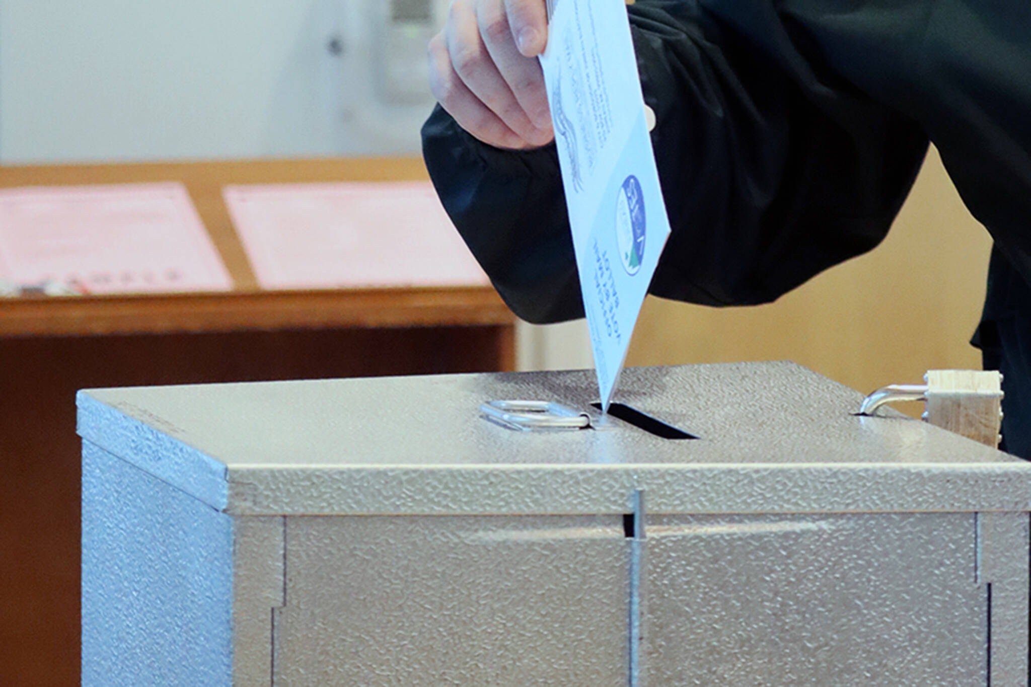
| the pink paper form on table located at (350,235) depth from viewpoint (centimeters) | 168.2 |
